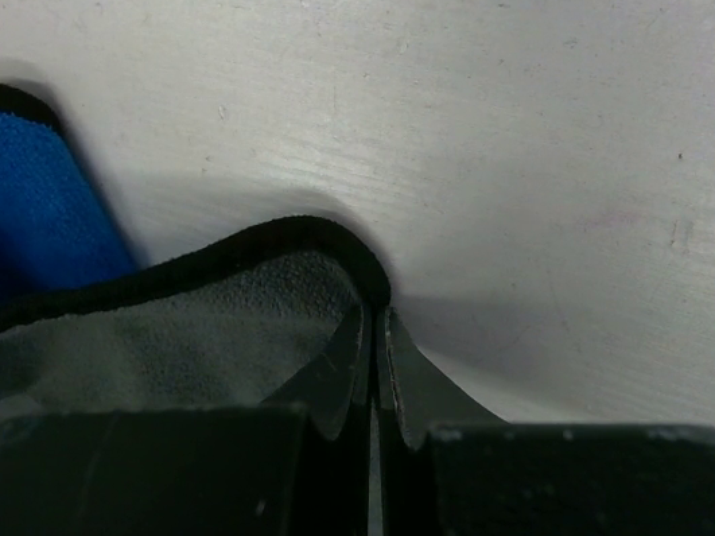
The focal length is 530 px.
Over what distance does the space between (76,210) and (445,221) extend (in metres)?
0.117

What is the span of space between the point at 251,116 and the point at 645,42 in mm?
95

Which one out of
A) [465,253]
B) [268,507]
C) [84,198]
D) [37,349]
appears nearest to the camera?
[268,507]

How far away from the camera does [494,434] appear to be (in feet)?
0.108

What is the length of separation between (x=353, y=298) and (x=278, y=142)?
0.047 m

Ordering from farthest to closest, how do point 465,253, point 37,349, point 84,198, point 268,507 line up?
point 37,349 → point 84,198 → point 465,253 → point 268,507

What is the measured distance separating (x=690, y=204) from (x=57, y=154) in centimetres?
17.3

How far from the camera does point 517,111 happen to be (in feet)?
0.377

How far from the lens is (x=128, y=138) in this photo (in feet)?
0.529

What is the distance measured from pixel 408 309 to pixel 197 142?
0.077 metres

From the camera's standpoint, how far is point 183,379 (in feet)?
0.619

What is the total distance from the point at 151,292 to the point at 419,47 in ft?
0.364

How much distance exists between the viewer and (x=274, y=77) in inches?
5.29

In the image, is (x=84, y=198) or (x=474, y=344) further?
(x=84, y=198)

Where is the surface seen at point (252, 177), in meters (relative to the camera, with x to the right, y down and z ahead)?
(-0.029, -0.026, 0.150)

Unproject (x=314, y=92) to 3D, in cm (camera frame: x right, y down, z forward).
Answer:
(-1.1, -4.4, 13.2)

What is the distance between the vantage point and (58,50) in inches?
6.20

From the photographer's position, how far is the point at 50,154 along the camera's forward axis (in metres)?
0.163

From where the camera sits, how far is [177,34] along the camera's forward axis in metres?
0.140

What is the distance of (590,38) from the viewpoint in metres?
0.104

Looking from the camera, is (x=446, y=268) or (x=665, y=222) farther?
(x=446, y=268)

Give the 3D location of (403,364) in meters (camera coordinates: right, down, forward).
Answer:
(0.009, 0.018, 0.099)

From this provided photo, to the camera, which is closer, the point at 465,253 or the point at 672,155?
the point at 672,155
